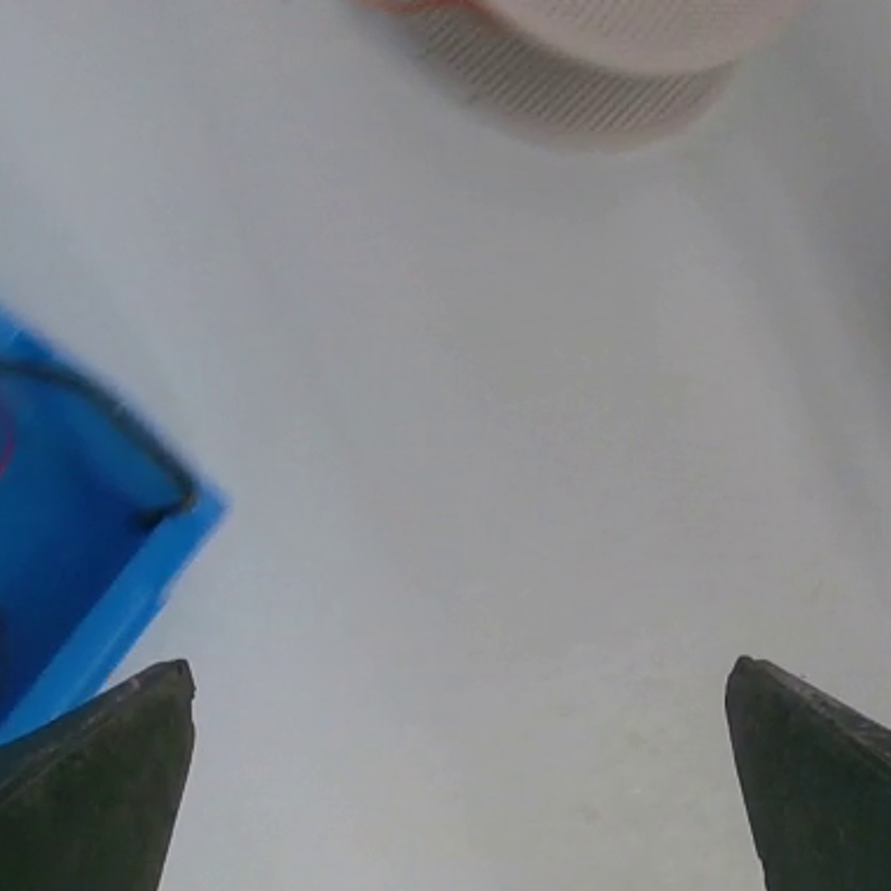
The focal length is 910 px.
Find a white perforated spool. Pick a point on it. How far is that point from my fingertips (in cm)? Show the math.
Where the fingertips would meet: pixel (454, 668), depth ≈ 14.9 cm
White perforated spool: pixel (569, 104), depth ≈ 44.5 cm
Ahead = object depth - fingertip depth = 44.5 - 14.9 = 29.6 cm
Right of the fingertips ≈ 5.3 cm
Down from the fingertips ≈ -24.1 cm
Total distance = √(ahead² + right² + down²) = √(29.6² + 5.3² + (-24.1)²) = 38.5 cm
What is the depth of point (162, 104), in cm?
39.7
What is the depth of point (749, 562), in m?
0.439
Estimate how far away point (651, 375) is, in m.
0.438
